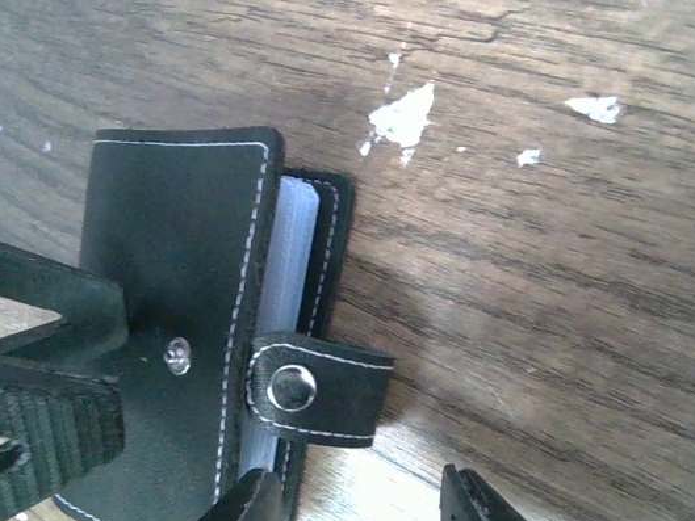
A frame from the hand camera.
### in the frame, does the snap strap at [315, 390] sit left or right of the card holder at [180, 202]?
Options: right | left
right

### The card holder at [180, 202] remains still. In the picture, must the snap strap at [315, 390] travel down or up to get to it?
Options: down | up
up

